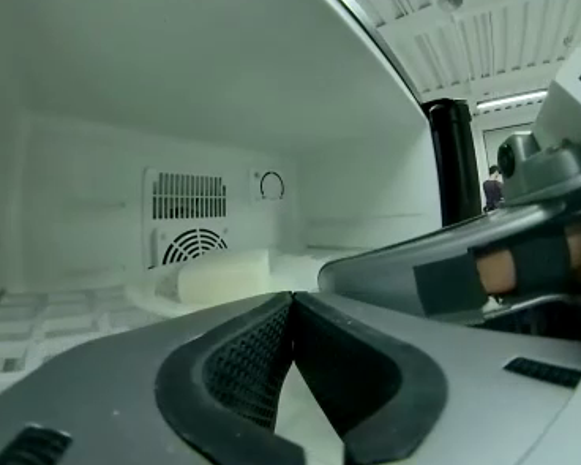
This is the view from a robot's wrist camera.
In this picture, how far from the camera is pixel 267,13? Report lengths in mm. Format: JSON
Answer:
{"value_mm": 115}
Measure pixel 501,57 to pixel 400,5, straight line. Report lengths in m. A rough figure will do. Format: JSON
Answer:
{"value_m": 2.66}
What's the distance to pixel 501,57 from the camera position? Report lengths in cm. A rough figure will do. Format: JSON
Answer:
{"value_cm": 278}
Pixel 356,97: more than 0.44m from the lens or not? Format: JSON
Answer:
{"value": false}
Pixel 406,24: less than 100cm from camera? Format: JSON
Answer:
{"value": false}
